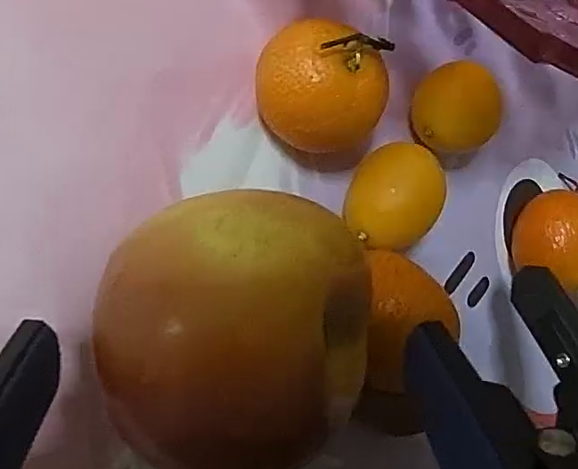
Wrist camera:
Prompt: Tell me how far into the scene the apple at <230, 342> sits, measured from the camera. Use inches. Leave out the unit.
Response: 3.8

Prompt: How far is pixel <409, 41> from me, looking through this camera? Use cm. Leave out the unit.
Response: 19.8

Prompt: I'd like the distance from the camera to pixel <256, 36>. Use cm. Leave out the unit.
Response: 16.4

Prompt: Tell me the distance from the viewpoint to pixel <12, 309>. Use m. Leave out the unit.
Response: 0.129

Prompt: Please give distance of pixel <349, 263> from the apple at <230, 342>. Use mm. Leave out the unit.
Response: 33

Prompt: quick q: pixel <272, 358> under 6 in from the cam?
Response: yes

